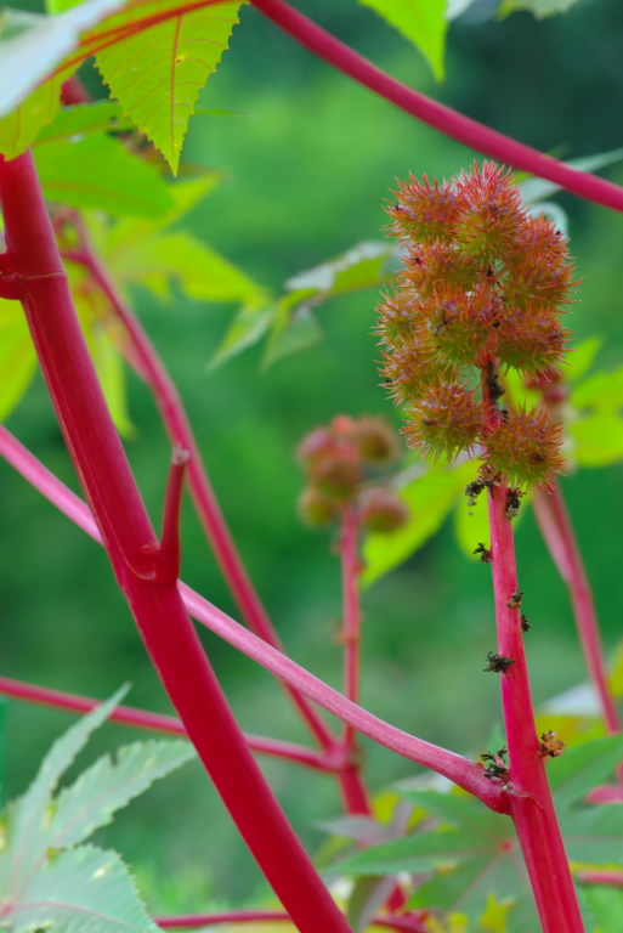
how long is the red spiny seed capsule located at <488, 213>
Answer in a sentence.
It's 0.023 metres long.
